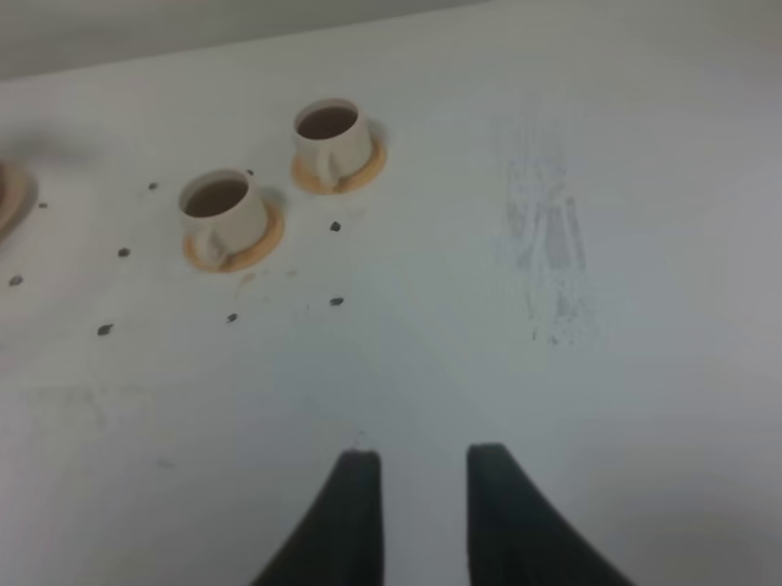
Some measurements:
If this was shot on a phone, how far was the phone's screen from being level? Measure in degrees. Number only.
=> 42
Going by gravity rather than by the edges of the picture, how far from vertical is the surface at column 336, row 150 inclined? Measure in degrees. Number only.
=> 2
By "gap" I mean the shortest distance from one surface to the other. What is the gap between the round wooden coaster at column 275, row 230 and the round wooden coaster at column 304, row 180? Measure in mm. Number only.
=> 27
